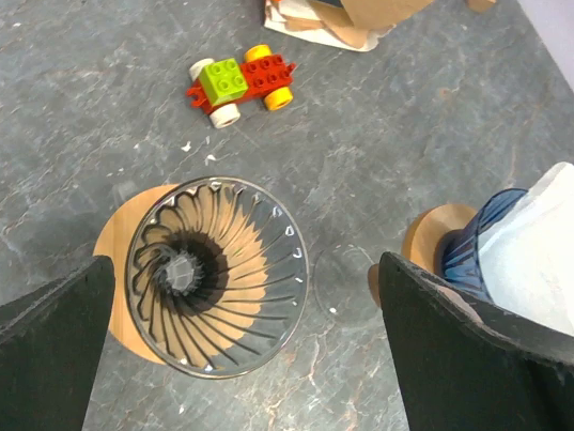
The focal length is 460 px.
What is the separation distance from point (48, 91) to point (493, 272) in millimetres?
364

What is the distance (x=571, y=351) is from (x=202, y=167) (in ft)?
1.240

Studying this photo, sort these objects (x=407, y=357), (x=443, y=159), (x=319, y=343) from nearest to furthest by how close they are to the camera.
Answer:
(x=407, y=357) → (x=319, y=343) → (x=443, y=159)

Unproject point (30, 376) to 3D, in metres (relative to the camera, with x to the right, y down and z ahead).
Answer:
(-0.051, 0.032, 0.088)

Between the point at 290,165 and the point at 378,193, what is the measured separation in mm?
110

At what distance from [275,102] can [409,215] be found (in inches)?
7.88

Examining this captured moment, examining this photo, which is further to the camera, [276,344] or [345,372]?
[345,372]

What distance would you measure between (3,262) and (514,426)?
36.1 centimetres

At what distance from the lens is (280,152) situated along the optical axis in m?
0.470

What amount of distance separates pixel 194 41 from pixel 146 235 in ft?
0.932

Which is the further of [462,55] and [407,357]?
[462,55]

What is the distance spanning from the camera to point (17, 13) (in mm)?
378

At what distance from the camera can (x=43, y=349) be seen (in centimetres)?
9.4

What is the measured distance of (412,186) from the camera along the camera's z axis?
540 mm

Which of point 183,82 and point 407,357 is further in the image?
point 183,82

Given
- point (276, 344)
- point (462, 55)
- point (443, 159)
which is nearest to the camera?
point (276, 344)

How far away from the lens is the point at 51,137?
0.370 m

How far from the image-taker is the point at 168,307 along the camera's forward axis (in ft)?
0.897

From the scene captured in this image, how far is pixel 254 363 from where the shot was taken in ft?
0.842

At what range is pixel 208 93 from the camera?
1.339ft

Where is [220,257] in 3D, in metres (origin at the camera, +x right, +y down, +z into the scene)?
(-0.046, 0.028, 0.314)

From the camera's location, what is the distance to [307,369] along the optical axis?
1.418 feet

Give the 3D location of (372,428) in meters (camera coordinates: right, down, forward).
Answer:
(0.080, 0.203, 0.450)
